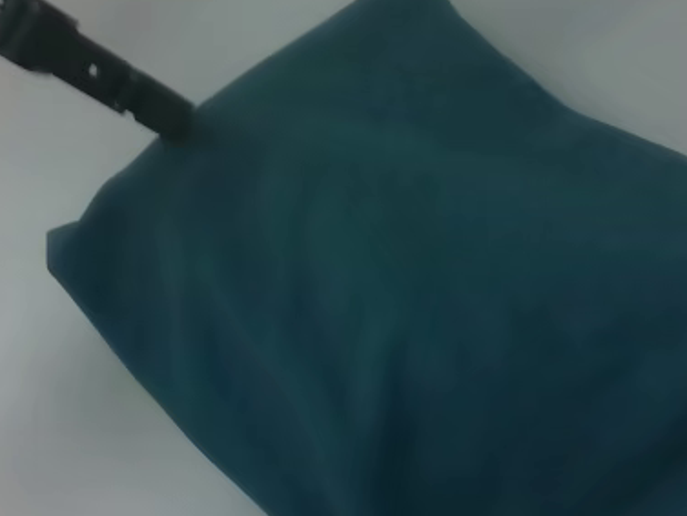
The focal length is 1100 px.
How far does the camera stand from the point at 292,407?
0.417 metres

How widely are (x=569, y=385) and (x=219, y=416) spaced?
0.444 feet

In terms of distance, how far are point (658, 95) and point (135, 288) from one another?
0.798ft

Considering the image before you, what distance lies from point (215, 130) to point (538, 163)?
0.154 metres

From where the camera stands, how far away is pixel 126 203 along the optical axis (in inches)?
19.95

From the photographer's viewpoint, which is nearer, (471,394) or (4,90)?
(471,394)

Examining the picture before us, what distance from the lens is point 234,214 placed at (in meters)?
0.482

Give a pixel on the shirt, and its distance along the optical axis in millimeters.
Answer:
(476, 358), 408 millimeters

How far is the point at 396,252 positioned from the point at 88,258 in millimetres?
145

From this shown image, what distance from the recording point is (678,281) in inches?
15.82

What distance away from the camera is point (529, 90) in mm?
498

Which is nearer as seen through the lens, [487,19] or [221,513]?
[221,513]

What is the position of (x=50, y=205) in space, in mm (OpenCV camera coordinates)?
(-141, -25, 533)

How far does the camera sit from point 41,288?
0.502 metres

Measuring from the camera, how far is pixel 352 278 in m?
0.443

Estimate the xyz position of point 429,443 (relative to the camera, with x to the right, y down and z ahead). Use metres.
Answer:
(0.030, 0.066, 0.392)

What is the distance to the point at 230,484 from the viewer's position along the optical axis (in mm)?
422

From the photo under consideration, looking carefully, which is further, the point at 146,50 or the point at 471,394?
the point at 146,50
